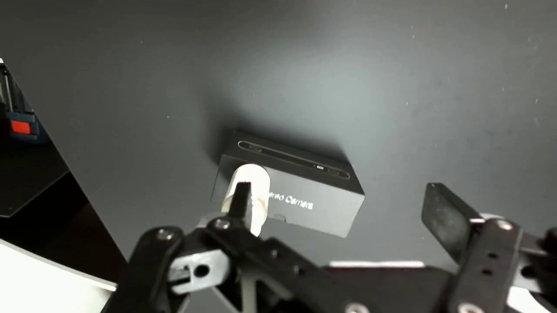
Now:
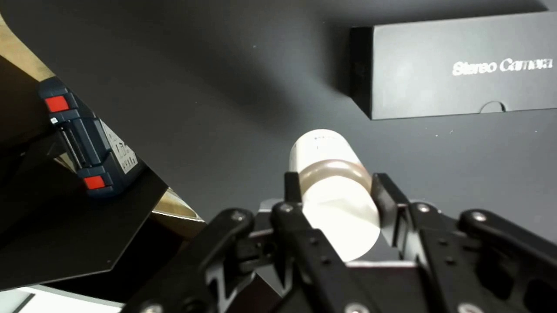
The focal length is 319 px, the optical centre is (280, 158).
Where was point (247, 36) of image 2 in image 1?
[164, 108]
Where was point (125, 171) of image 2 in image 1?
hidden
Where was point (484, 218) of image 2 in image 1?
on the gripper
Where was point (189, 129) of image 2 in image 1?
[105, 149]
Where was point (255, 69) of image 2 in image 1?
[164, 130]
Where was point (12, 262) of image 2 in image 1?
out of view
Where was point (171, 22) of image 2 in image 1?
[113, 80]
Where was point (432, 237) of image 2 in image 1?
on the gripper
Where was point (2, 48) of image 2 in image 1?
out of view
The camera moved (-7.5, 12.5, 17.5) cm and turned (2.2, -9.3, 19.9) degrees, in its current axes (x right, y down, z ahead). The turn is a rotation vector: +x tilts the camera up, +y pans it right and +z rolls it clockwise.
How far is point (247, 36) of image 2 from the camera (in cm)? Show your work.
Match in image 1: (164, 108)
Lens distortion: small
With the camera's turn undone = (164, 108) rotated by (-2.2, 9.3, -19.9) degrees = (212, 154)
Shift in y = 154 - 36 = 118 px
Pixels from centre = 154 - 158 = -4 px
Depth = (focal length * move down - pixels from centre * move ahead) / shift = (319 * 12.5 - (-4) * 17.5) / 118 = (3987.5 - (-70)) / 118 = 4057.5 / 118 = 34.4 cm
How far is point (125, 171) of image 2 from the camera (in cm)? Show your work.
Match in image 1: hidden, so can't triangulate
Depth by eye: about 103.0 cm
